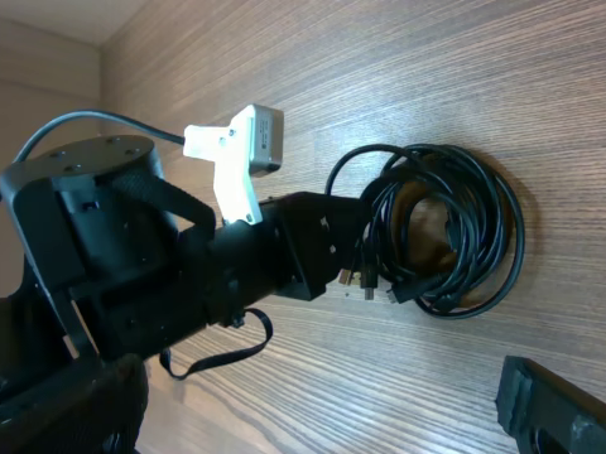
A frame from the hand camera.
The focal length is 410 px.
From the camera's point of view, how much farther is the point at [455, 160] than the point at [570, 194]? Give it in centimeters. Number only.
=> 4.0
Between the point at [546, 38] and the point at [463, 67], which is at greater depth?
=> point at [463, 67]
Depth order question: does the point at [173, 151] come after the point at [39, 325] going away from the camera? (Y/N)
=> Y
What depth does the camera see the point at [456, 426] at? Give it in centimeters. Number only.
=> 31.2
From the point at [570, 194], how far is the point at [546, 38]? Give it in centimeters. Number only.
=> 10.6
